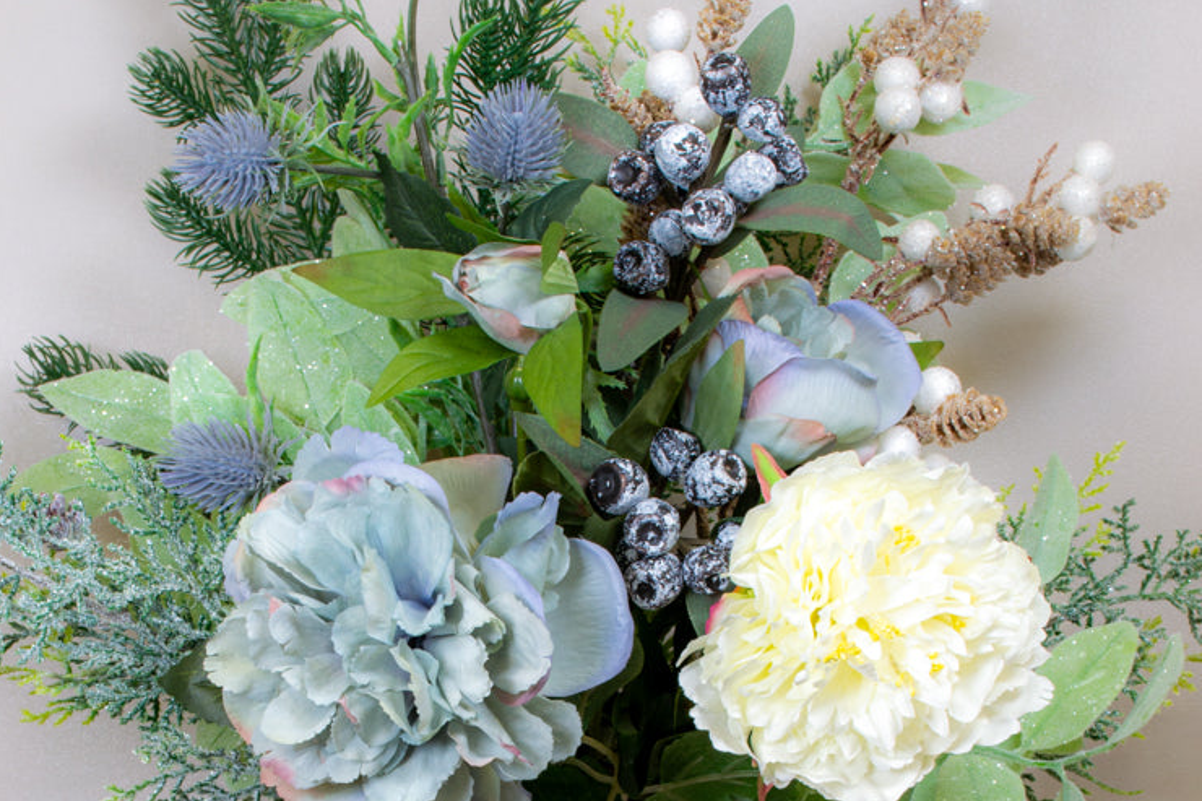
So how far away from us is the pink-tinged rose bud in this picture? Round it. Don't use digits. seventy-six centimetres
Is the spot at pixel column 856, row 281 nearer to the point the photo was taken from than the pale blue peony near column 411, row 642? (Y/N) N
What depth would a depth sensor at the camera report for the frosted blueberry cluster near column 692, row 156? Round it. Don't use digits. seventy-six centimetres
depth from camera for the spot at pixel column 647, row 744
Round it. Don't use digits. eighty-four centimetres
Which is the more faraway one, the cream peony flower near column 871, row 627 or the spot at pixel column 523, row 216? the spot at pixel column 523, row 216
